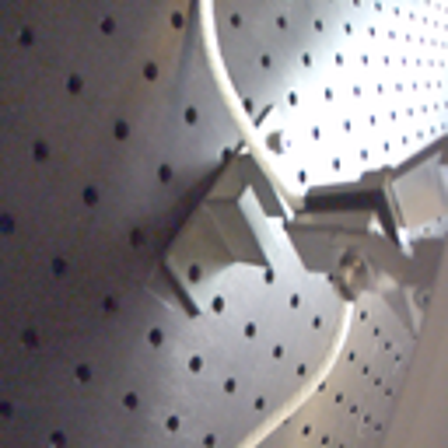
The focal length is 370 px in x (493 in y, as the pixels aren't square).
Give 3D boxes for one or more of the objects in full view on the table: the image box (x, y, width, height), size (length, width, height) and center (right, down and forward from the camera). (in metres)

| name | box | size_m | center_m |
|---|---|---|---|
| silver metal bracket | [164, 154, 120, 158] | [0.053, 0.030, 0.029] | [0.003, 0.005, 0.166] |

